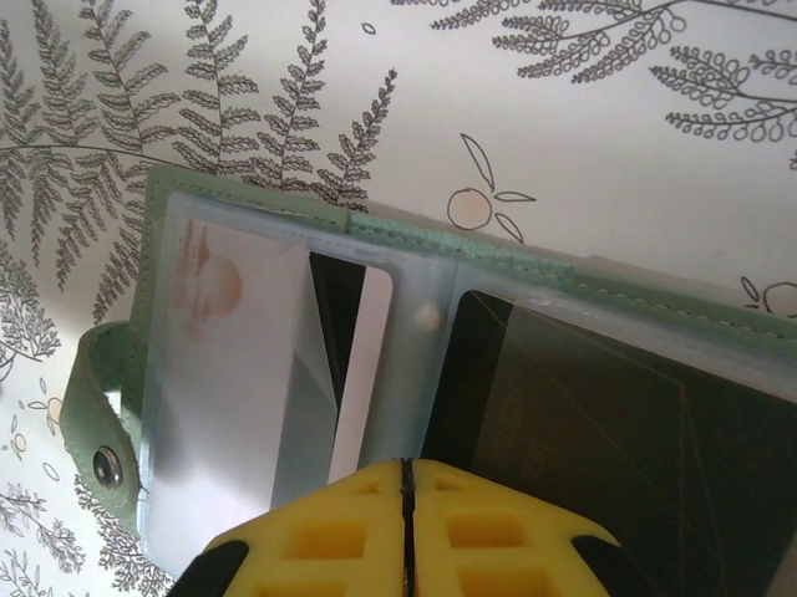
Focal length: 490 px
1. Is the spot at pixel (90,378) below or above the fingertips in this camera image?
Above
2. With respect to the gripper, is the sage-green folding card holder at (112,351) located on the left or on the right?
Left
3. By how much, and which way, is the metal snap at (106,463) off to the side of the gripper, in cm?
Left: 6.8 cm
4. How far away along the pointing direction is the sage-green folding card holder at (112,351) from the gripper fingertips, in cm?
3.9 cm
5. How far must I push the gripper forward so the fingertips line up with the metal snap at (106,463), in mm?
13 mm
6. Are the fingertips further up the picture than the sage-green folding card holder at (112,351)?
No
